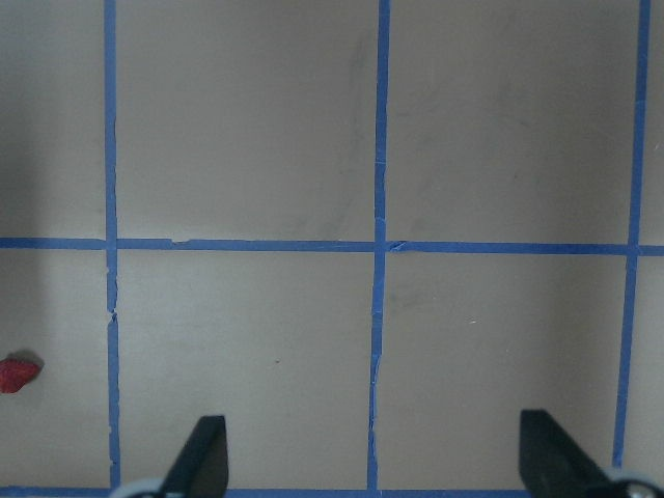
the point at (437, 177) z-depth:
44 cm
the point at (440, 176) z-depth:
44 cm
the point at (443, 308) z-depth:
45 cm
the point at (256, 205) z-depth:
44 cm
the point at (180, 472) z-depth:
11 cm
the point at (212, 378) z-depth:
45 cm
